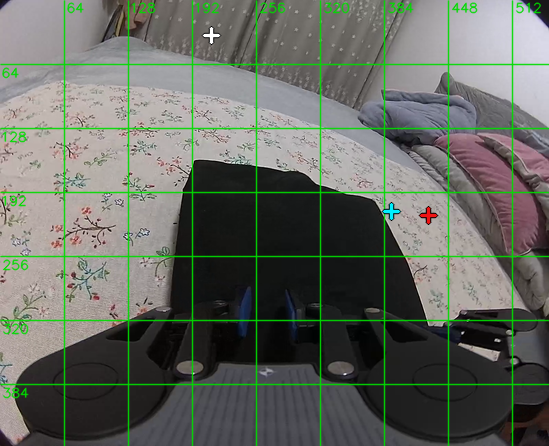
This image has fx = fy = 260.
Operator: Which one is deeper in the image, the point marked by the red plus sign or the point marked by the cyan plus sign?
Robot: point marked by the red plus sign
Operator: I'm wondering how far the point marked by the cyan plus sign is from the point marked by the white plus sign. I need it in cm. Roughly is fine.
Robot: 208
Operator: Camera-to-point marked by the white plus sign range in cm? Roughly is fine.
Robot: 156
